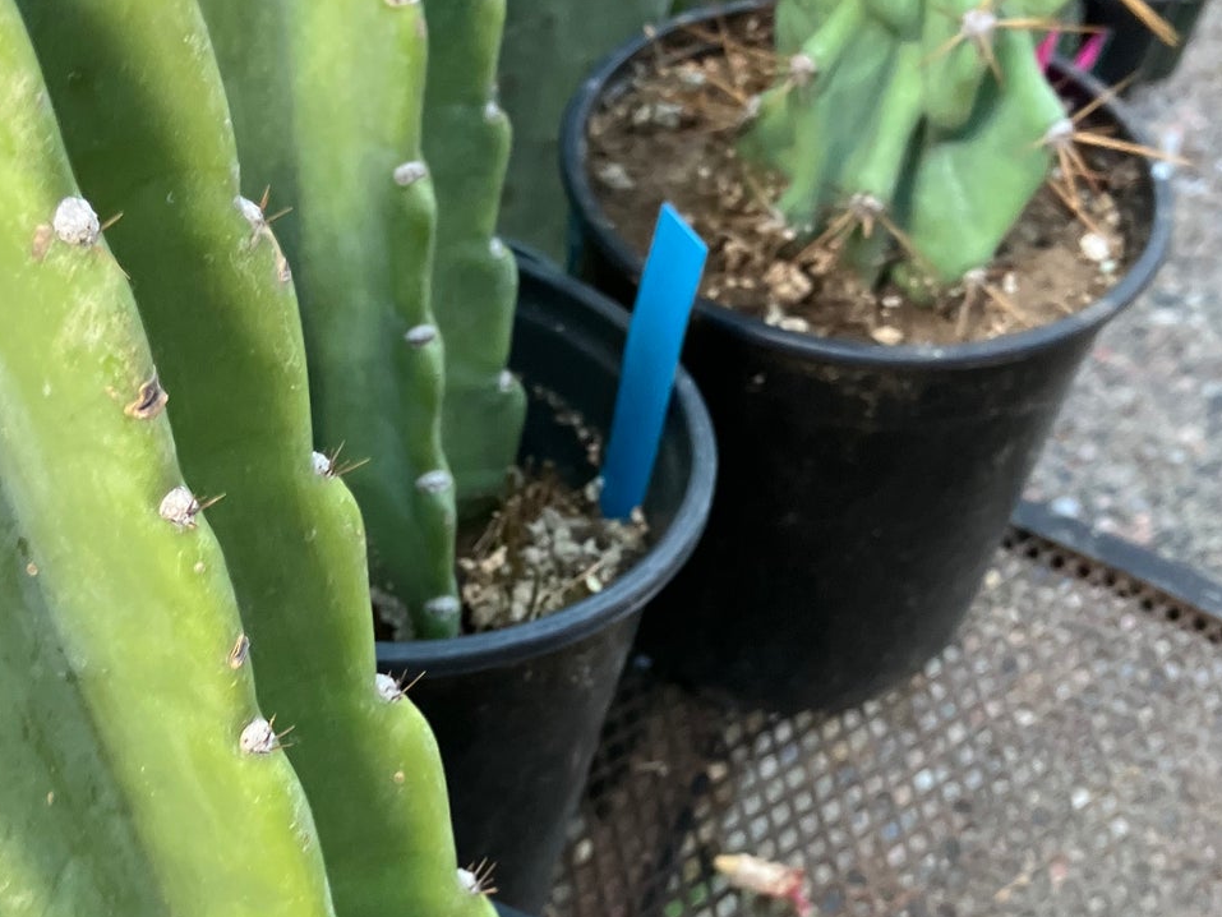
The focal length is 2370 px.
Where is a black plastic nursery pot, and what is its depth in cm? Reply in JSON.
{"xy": [842, 461], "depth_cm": 62.0}
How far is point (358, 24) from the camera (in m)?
0.452
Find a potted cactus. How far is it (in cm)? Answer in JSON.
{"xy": [899, 121], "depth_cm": 59.5}
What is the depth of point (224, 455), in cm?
33.4
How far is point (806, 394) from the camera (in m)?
0.604
